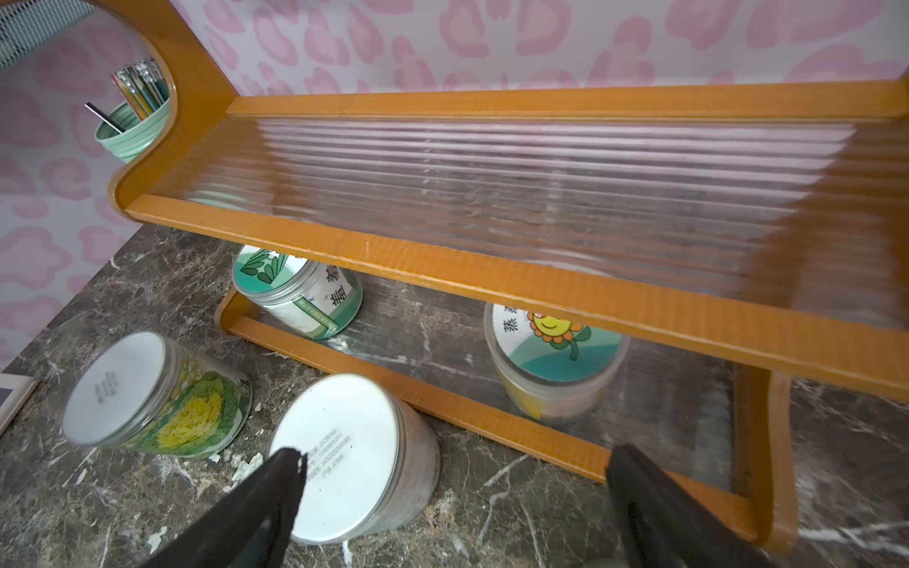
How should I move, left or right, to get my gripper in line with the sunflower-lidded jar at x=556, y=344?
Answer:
right
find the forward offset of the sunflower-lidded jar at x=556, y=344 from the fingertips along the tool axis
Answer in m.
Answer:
0.089m
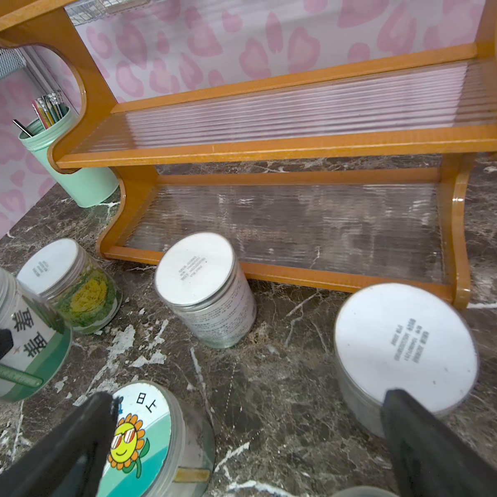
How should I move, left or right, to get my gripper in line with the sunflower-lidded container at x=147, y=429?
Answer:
left
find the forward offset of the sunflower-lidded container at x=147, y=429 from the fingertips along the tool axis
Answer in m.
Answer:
0.068m
